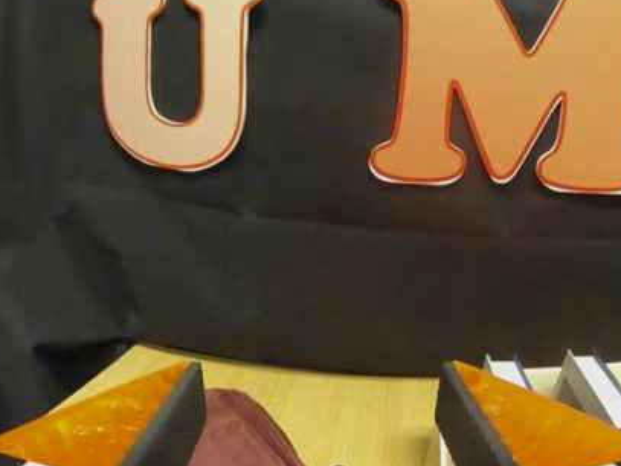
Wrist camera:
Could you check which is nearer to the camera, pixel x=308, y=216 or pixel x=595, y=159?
pixel x=595, y=159
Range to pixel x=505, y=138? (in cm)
60.5 centimetres
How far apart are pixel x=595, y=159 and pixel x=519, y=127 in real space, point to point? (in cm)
12.5 centimetres
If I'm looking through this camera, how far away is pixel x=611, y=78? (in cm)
53.5 centimetres
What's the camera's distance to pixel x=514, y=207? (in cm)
64.5 centimetres
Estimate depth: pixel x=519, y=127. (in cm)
59.5 centimetres
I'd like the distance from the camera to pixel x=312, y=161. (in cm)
68.0 centimetres
